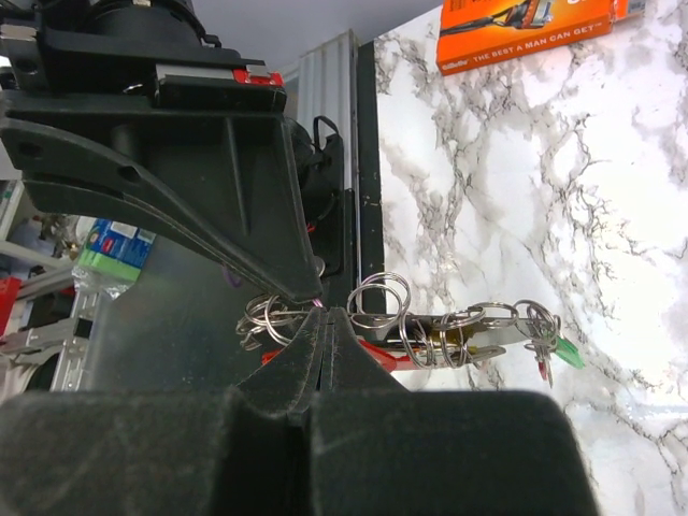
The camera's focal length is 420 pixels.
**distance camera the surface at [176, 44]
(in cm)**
Estimated at 16.3 centimetres.

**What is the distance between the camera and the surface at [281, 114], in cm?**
Depth: 17.9 centimetres.

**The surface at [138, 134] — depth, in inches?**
The surface at [138, 134] sits about 6.2 inches away.

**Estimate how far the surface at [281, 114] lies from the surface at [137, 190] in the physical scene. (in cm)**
It comes to 6.6 centimetres.

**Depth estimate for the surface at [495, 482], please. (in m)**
I'd say 0.029 metres.

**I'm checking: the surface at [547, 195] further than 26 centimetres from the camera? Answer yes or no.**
Yes

